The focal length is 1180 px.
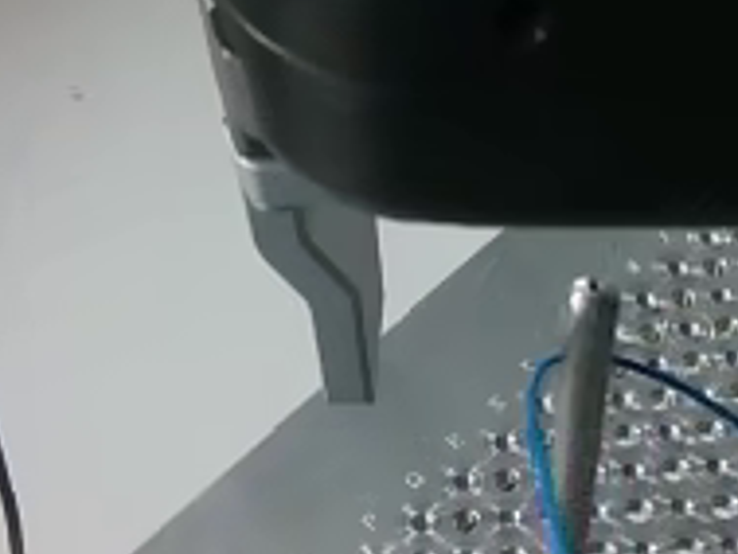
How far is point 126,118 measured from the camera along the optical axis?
2.139 feet

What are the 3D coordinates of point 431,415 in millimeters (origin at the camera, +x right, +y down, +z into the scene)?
(21, 48, 406)

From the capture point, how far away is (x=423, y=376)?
1.365 feet

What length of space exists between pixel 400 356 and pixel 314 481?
0.184 ft

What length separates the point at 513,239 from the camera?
0.450m

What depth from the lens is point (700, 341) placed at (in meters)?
0.414

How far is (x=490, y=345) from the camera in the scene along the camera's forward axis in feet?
1.385

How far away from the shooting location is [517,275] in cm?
44.0

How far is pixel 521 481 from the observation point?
387 mm

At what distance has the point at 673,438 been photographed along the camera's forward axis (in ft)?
1.287

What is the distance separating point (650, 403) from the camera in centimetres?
40.1

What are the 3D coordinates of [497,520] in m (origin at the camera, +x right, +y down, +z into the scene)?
(0.041, 0.079, 0.380)

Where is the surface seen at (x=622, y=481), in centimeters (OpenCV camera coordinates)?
(8.4, 6.8, 38.5)
